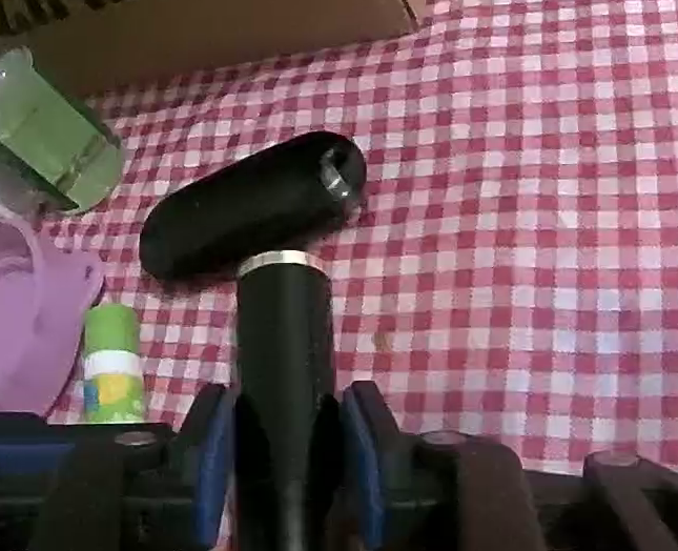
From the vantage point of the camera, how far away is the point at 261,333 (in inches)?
5.37

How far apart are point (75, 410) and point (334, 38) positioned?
13.5cm

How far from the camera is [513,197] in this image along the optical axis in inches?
7.71

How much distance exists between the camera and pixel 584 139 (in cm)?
19.5

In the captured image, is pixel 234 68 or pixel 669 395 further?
pixel 234 68

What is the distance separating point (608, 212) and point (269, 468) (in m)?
0.11

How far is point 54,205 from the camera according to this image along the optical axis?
0.806ft

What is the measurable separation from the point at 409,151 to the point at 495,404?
7.7cm

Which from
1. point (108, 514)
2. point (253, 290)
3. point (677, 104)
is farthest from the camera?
point (677, 104)

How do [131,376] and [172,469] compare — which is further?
[131,376]

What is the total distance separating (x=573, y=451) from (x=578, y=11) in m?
0.13

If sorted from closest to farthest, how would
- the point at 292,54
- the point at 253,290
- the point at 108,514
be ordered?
the point at 108,514 < the point at 253,290 < the point at 292,54

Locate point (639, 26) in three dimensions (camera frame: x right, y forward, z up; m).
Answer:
(0.085, 0.203, 0.069)

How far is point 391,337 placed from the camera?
19.1 centimetres

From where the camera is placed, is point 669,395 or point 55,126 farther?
point 55,126

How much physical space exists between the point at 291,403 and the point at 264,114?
13.0 cm

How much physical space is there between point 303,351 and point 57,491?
0.195 feet

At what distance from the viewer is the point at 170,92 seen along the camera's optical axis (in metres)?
0.26

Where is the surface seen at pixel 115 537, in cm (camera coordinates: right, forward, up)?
(-2.2, 7.3, -2.6)

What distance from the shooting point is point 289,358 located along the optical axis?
13.3cm

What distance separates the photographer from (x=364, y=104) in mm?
226

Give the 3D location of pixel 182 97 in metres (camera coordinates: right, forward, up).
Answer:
(-0.052, 0.255, 0.059)

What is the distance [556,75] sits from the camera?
0.21 m
